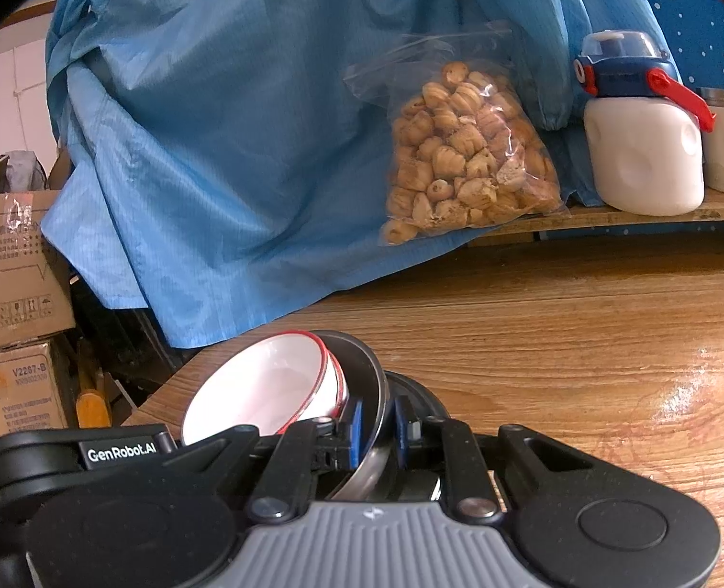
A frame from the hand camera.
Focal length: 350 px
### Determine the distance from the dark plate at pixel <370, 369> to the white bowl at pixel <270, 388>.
0.056 metres

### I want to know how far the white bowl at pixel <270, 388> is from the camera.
0.170 metres

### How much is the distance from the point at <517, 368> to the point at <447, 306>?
0.121 metres

